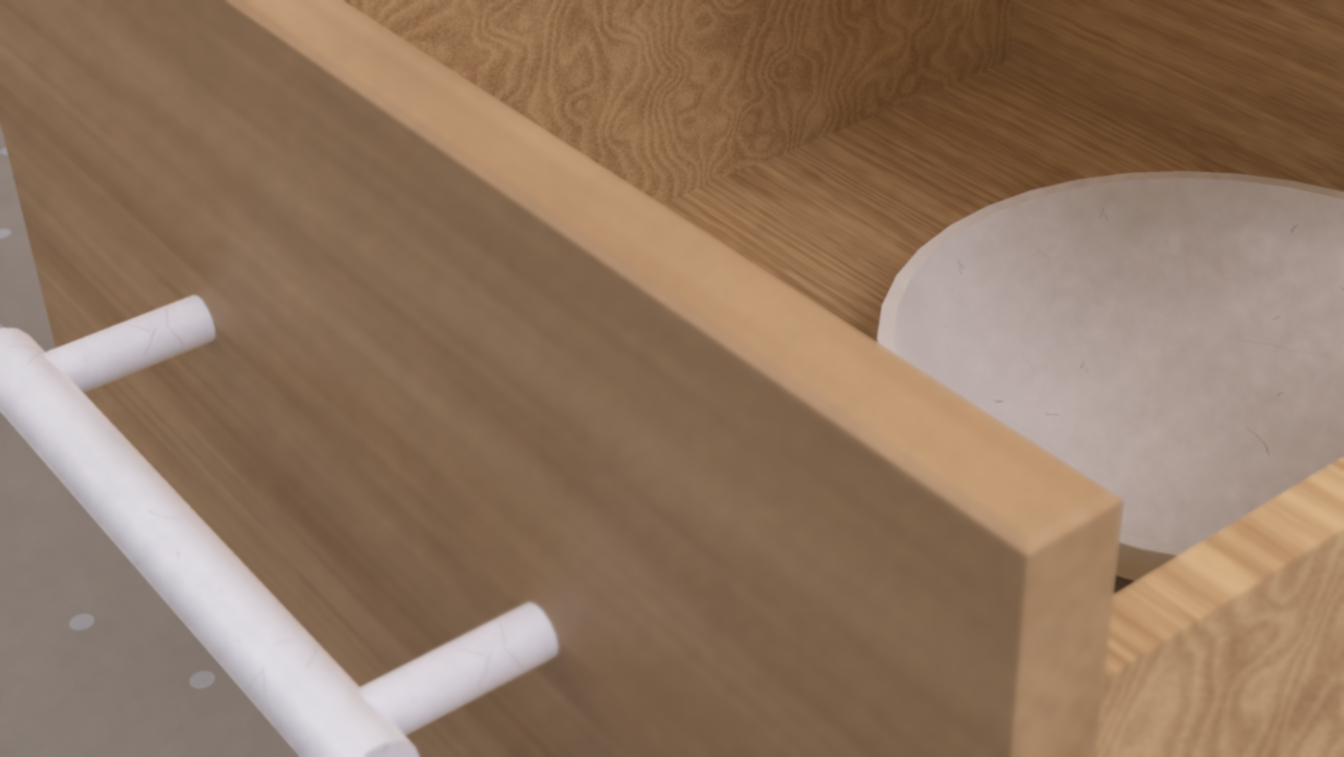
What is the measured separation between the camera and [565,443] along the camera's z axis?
0.246 meters

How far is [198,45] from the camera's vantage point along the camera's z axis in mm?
294

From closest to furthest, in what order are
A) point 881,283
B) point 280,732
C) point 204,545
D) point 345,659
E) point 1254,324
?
1. point 280,732
2. point 204,545
3. point 345,659
4. point 1254,324
5. point 881,283

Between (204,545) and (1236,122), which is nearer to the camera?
(204,545)

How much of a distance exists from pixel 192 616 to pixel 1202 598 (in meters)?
0.133

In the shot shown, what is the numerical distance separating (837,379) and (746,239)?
0.279m

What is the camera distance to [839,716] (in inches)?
8.57

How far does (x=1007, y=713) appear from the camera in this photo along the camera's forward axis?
19.2 centimetres

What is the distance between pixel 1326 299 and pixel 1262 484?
55 millimetres

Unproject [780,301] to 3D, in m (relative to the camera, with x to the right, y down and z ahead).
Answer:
(0.011, -0.008, 0.213)

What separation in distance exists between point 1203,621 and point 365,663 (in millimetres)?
165

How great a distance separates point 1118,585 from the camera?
0.376 metres

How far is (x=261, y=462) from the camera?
34.1cm

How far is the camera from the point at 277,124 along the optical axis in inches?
11.07

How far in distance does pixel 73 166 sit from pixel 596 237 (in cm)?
17.1

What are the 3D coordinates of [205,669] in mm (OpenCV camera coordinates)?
(-131, 82, 590)

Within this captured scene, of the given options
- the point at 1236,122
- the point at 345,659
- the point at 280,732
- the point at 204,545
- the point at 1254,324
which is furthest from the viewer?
the point at 1236,122

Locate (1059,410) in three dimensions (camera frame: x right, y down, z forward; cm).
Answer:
(7.6, 0.6, 41.3)

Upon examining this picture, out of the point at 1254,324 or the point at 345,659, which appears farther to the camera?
the point at 1254,324

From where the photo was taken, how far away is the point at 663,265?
0.219m

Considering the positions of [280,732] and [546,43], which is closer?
[280,732]

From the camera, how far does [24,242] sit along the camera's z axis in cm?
78.7

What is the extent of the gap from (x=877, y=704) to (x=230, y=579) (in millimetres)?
102
